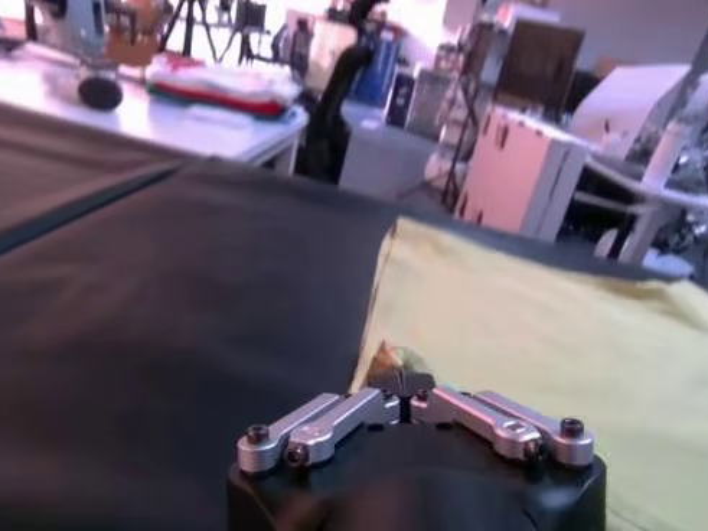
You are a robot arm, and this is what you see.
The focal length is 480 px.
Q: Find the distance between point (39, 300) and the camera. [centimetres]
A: 33 centimetres.
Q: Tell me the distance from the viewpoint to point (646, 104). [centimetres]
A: 220 centimetres.
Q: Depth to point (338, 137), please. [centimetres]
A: 205 centimetres.
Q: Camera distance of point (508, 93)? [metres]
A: 2.21 metres.
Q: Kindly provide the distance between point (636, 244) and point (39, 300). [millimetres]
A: 1680 millimetres.
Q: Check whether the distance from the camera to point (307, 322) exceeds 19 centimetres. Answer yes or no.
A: Yes.
